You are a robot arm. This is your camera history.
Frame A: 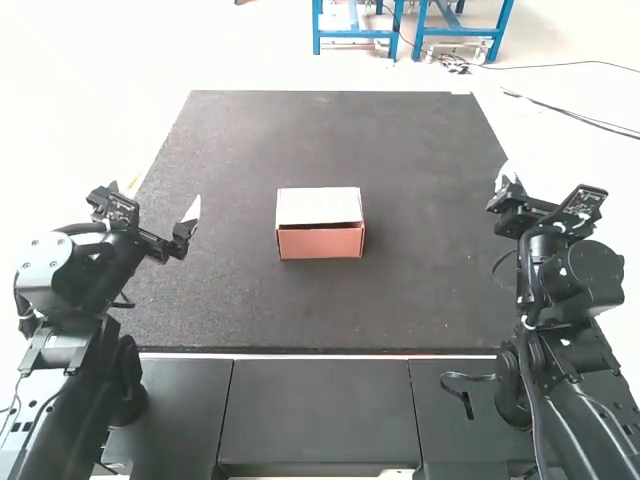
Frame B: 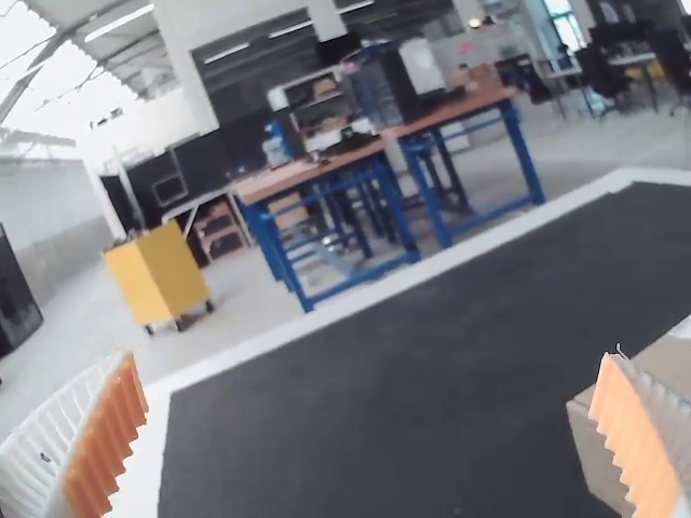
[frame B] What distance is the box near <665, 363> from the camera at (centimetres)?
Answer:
37.1
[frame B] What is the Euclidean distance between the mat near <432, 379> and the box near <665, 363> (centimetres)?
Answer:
33.6
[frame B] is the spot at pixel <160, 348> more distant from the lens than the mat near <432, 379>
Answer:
yes
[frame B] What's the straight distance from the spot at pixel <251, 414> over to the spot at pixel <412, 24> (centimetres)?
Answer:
799.1
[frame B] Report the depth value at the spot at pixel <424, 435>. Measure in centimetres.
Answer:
56.1
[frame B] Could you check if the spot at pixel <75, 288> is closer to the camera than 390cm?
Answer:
no
